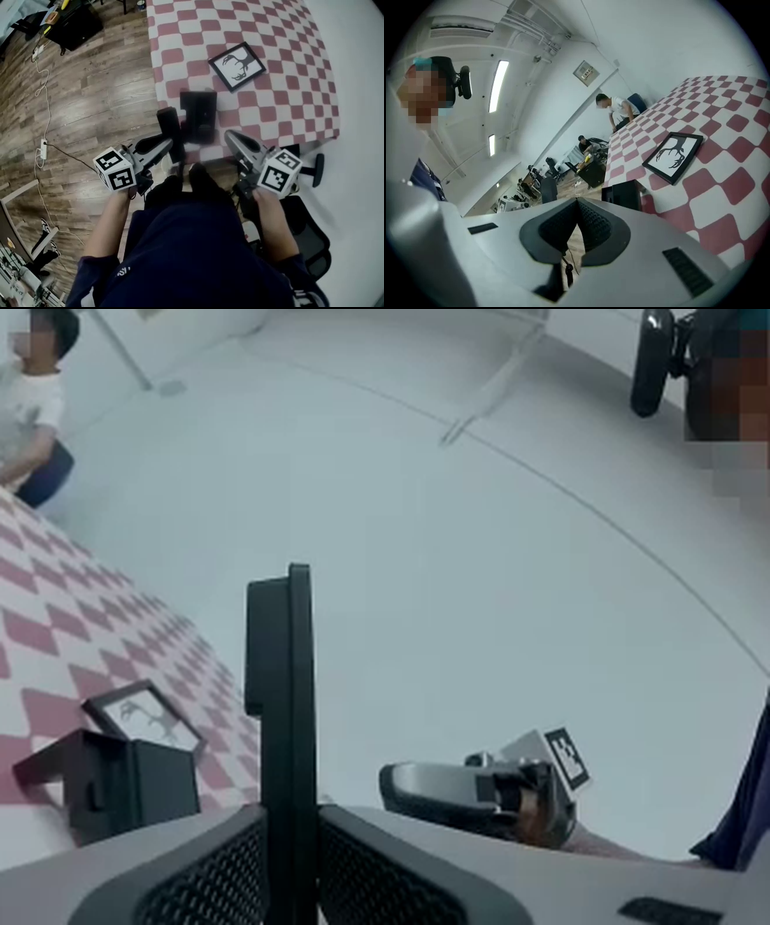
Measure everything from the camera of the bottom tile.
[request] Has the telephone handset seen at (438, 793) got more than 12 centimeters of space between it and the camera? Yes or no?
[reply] Yes.
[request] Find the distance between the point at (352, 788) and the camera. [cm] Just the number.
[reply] 97.0
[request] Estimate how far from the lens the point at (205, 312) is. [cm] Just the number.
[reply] 168.0
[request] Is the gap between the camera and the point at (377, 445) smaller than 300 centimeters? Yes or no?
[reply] Yes.
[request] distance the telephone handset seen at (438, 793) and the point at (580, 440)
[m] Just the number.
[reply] 1.734
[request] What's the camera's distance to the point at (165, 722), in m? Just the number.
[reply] 0.444
